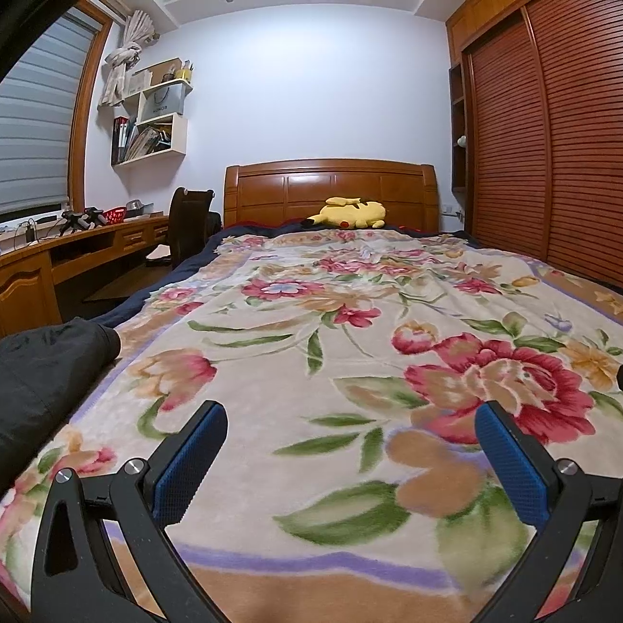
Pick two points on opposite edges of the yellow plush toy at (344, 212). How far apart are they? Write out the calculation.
True size ≈ 38.9 cm
Edges: (318, 211), (386, 215)
Apparent size = √((386 − 318)² + (215 − 211)²) = 68 px
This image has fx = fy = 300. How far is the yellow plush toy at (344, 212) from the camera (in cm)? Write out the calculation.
Distance from the camera = focal length × true size / apparent size = 300 × 38.9 / 68 = 171.6 cm
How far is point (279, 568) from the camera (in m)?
0.144
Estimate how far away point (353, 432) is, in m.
0.282
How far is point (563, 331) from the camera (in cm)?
46.8
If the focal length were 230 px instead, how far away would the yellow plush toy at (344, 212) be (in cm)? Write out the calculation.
Distance from the camera = focal length × true size / apparent size = 230 × 38.9 / 68 = 131.6 cm
